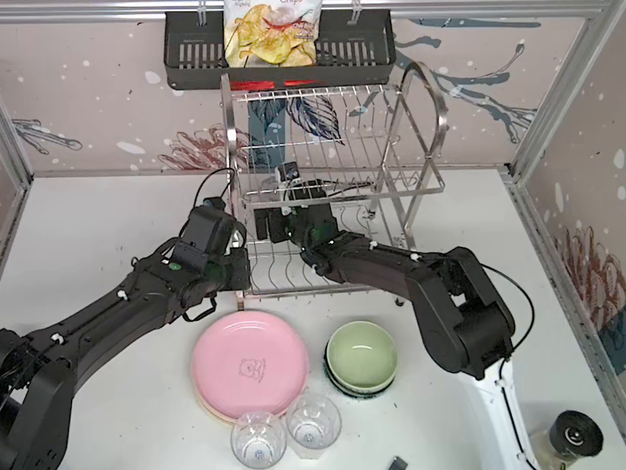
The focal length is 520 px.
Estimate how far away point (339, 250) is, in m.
0.79
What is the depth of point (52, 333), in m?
0.49
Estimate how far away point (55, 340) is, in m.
0.49
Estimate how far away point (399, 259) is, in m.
0.69
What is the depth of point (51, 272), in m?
1.07
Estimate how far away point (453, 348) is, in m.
0.59
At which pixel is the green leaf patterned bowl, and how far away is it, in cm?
(358, 377), 87.6 cm
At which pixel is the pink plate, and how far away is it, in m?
(246, 361), 0.908 m
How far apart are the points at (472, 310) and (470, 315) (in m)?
0.009
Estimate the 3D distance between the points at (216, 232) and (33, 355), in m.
0.29
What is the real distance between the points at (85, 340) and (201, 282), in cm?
18.9
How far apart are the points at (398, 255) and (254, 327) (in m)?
0.34
